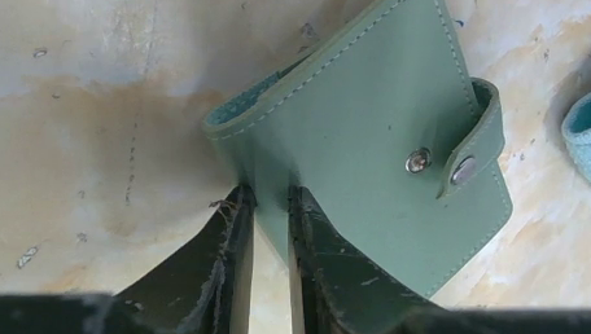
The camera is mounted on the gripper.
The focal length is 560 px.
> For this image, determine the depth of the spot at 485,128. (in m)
around 0.165 m
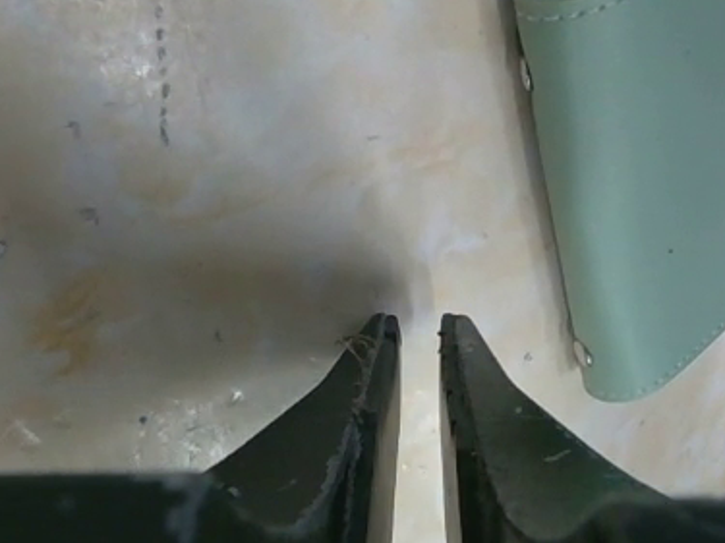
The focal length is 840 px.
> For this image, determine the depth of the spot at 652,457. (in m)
around 0.255 m
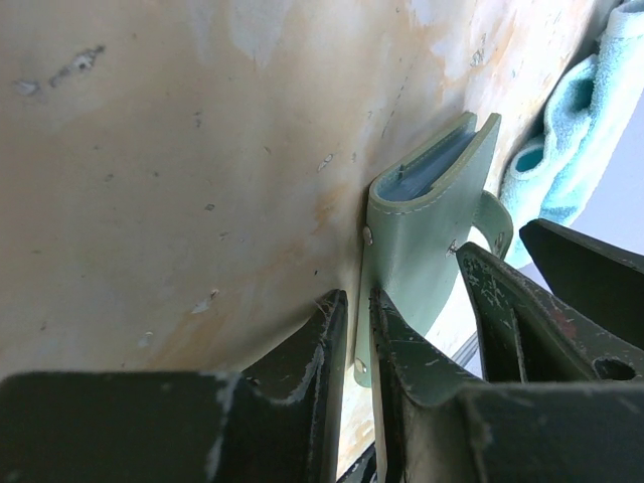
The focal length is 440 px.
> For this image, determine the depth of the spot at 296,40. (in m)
around 0.082 m
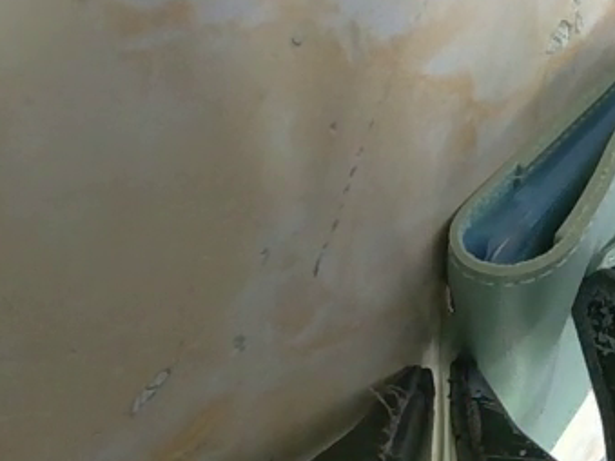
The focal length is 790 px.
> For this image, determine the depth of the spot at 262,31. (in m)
around 0.075 m
